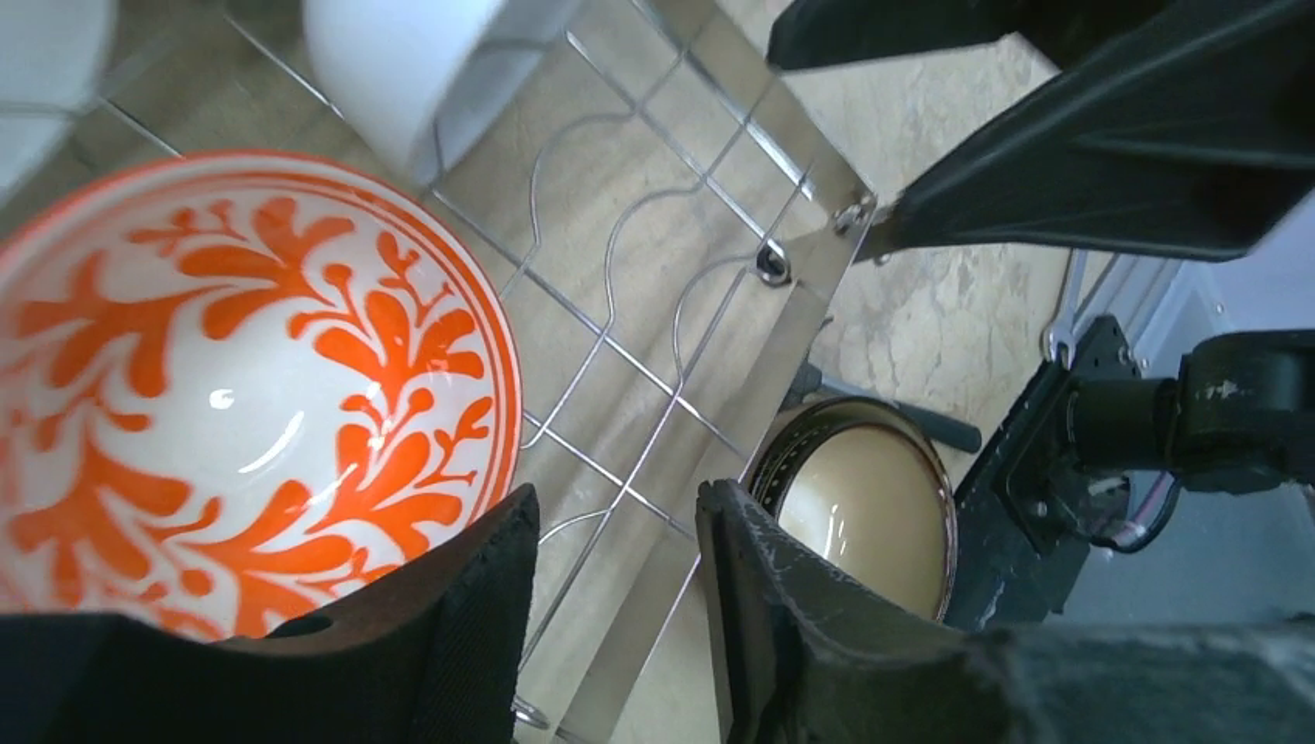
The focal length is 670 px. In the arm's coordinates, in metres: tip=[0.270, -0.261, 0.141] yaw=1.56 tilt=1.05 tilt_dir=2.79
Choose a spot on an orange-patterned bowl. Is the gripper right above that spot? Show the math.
Orange-patterned bowl: pixel (262, 378)
Going straight down, the gripper lands at: (475, 476)
Gap right in the image: about -0.073 m
Gap up in the image: about 0.027 m
Image right, in the arm's axes = (cos(yaw), sin(yaw)) = (cos(1.56), sin(1.56)) = (0.011, 1.000)
Image up, in the arm's axes = (-sin(yaw), cos(yaw)) = (-1.000, 0.011)
Move = gap right * image right + gap up * image up = -0.073 * (0.011, 1.000) + 0.027 * (-1.000, 0.011) = (-0.028, -0.073) m
Target = tip + move = (0.270, -0.261) + (-0.028, -0.073) = (0.242, -0.334) m
Distance to move = sqrt((-0.028)^2 + (-0.073)^2) = 0.078 m
Lined up (within 0.02 m)? 0.078 >= 0.02, so no
